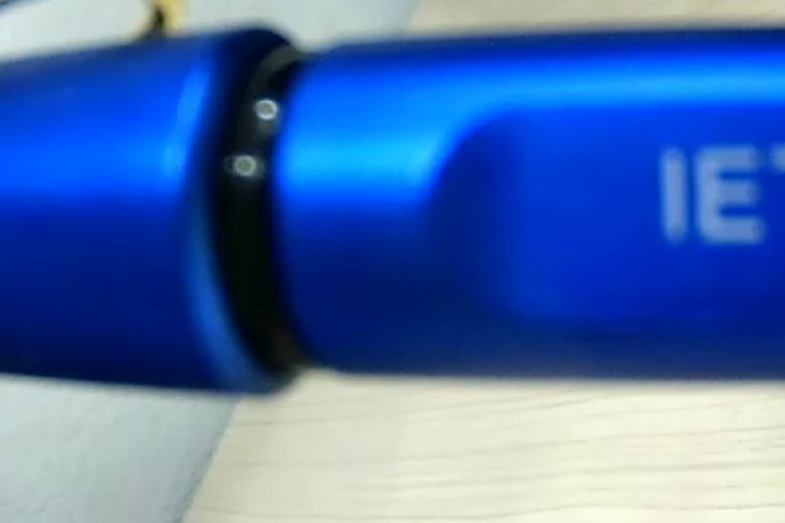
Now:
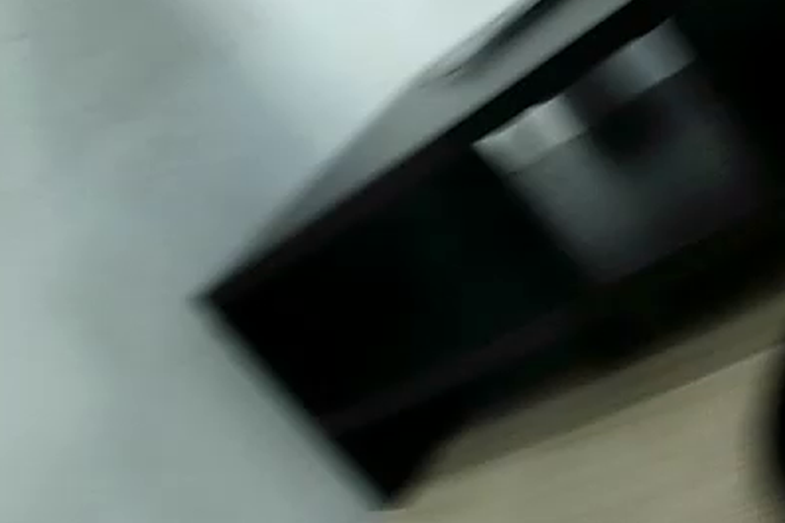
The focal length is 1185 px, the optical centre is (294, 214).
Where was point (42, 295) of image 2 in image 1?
out of view
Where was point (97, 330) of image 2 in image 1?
out of view
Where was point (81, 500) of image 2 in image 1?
[106, 14]
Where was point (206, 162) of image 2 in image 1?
out of view
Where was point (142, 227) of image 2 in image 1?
out of view
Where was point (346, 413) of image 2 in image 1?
out of view
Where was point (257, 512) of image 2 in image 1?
[297, 0]
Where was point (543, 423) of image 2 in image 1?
out of view
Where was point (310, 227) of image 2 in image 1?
out of view
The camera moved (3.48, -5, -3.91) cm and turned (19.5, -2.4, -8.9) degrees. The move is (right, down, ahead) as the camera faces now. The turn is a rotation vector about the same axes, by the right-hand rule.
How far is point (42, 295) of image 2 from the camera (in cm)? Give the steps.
Same point in image 1: out of view, so can't triangulate
Depth by eye ≈ 45.6 cm
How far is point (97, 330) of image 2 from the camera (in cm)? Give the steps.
Same point in image 1: out of view, so can't triangulate
Depth by eye ≈ 46.1 cm
